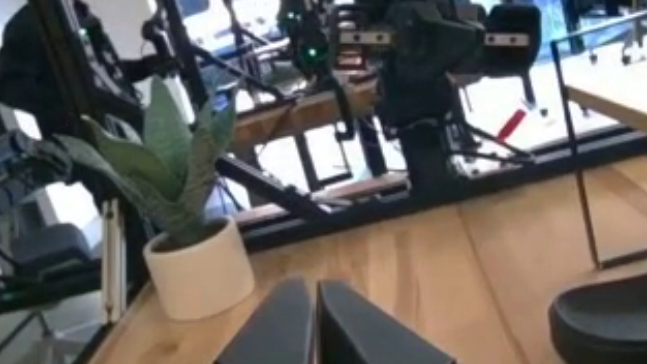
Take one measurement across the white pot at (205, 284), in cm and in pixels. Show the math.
Physical size ~ 9.2 cm
Edges: (155, 285), (246, 255)
Apparent size = sqrt((246 - 155)**2 + (285 - 255)**2) = 96 px
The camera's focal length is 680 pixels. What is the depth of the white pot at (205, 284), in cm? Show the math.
Depth = focal length * physical size / apparent size = 680 * 9.2 / 96 = 65.2 cm
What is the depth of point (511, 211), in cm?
67.3
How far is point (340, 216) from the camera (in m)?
0.764
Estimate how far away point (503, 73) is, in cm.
58.3
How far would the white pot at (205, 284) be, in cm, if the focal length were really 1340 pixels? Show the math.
Depth = focal length * physical size / apparent size = 1340 * 9.2 / 96 = 128.4 cm
